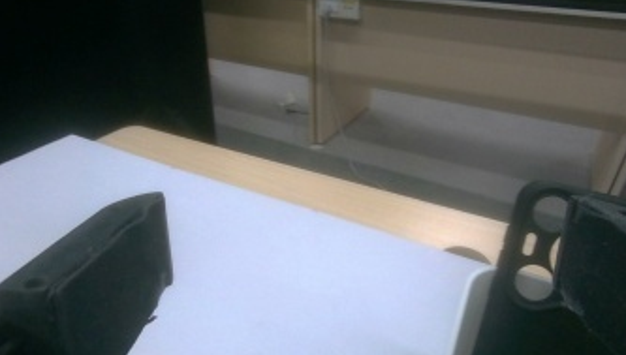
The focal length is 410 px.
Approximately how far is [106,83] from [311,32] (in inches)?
31.23

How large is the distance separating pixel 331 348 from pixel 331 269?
78 millimetres

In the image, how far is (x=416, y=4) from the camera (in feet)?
4.700

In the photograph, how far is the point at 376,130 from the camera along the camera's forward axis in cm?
207.7

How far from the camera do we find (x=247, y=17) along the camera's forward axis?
70.18 inches

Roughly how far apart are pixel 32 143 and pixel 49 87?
0.181m

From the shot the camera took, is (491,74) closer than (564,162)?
Yes

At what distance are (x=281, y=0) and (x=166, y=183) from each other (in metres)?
1.394

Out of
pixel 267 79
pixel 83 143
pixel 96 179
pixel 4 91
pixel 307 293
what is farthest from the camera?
pixel 267 79

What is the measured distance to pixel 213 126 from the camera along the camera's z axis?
5.110 ft

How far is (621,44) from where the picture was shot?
1206mm

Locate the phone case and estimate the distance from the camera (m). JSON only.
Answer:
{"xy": [542, 258], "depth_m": 0.201}

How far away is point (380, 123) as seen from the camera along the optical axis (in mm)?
2163

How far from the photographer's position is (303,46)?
172.2 cm

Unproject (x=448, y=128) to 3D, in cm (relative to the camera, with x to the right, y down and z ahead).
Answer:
(70.2, -25.3, 209.9)

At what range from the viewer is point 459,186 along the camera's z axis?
1633 mm

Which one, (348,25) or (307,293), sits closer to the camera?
(307,293)

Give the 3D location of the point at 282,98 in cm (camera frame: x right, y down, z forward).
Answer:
(-17.8, -47.5, 247.5)
